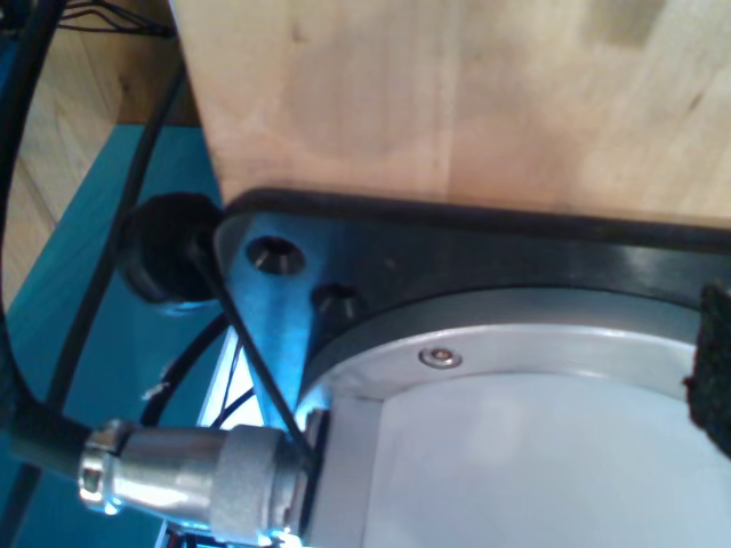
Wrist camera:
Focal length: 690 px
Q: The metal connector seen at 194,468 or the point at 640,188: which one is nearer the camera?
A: point at 640,188
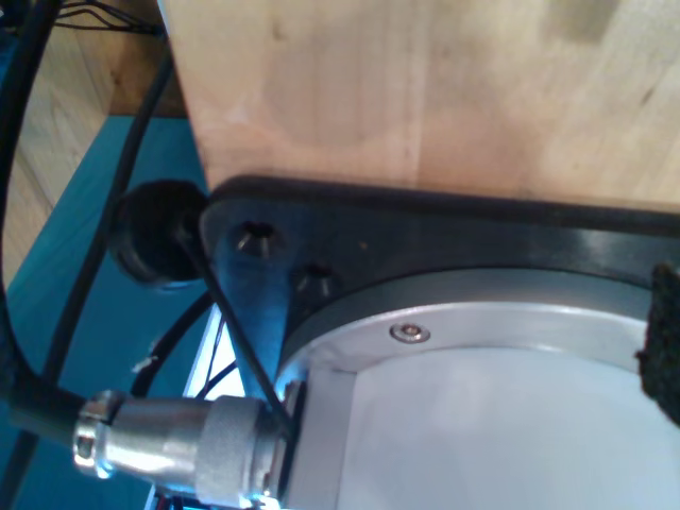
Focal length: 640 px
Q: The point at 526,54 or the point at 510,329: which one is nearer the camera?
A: point at 526,54
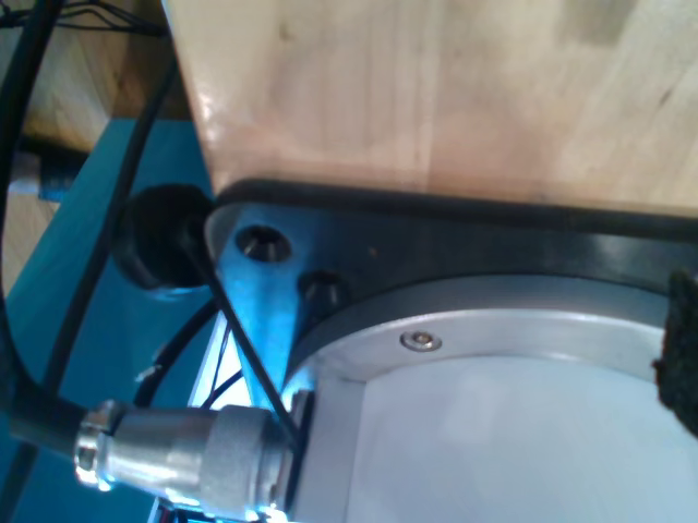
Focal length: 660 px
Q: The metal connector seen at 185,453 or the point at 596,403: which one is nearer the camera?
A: point at 596,403
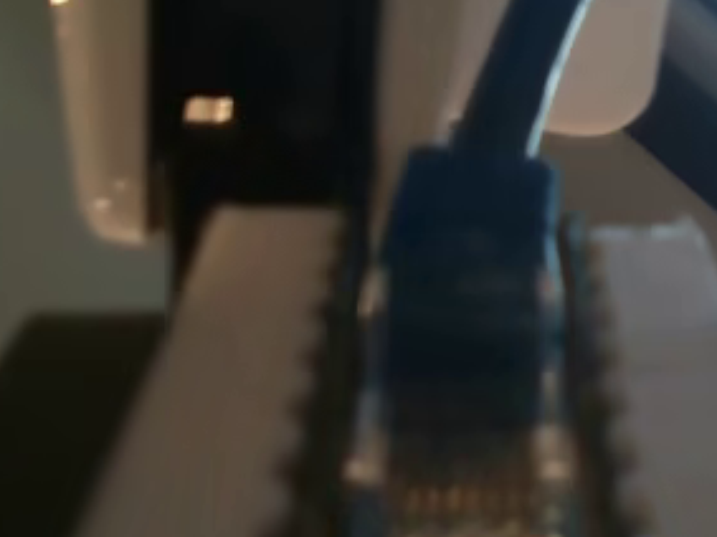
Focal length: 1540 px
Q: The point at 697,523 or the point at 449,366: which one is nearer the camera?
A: point at 697,523
